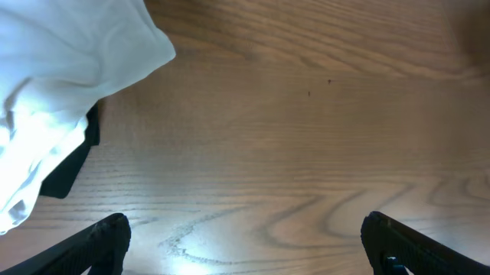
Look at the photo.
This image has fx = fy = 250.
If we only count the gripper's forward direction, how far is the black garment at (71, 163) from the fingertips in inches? Close to 4.2 inches.
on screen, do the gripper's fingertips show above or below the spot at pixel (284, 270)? The gripper's fingertips appear above the spot at pixel (284, 270) in the image.
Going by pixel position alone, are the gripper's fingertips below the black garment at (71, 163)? Yes.
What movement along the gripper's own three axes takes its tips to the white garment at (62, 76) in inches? About 3.5 inches to the left, 1.8 inches up and 2.0 inches forward.
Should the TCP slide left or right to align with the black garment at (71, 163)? Left, I think.
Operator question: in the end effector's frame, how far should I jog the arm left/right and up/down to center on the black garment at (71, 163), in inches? Aligning the claw with the black garment at (71, 163) in the gripper frame takes 5.8 inches to the left and 1.6 inches down.
